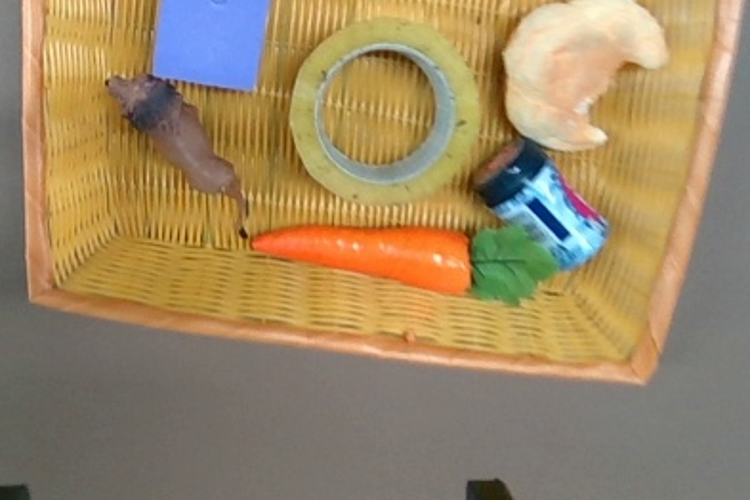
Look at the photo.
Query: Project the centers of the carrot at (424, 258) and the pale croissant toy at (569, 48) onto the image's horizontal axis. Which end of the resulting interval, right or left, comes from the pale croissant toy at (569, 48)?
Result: right
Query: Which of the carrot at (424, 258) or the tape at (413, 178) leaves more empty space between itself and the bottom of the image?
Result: the tape
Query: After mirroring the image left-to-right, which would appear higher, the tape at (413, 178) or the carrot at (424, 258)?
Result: the tape
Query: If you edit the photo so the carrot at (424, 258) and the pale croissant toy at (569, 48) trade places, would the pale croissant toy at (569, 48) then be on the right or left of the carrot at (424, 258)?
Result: left
